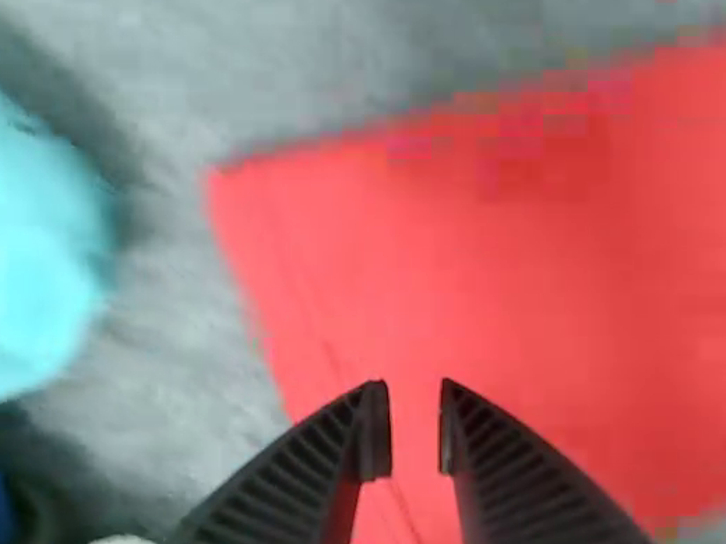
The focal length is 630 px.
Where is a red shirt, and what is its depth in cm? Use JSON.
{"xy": [613, 237], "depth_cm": 19.1}
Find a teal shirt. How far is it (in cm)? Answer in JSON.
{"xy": [34, 267], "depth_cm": 16.5}
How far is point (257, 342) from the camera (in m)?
0.201
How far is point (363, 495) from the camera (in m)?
0.215
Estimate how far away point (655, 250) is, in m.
0.191
